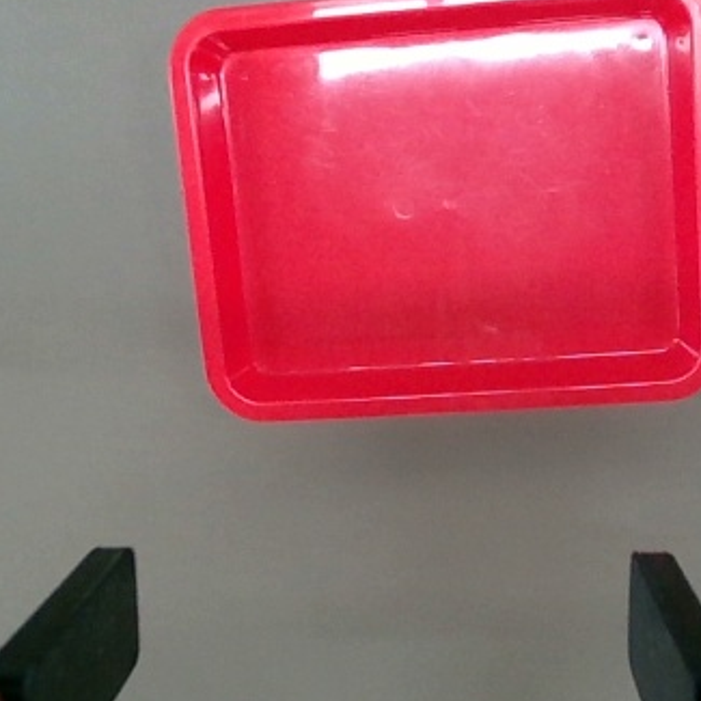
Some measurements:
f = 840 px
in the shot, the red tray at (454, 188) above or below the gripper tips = above
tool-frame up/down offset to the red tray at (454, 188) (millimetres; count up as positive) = 70
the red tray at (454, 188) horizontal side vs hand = right
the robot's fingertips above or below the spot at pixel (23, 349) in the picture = below
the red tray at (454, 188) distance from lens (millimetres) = 541
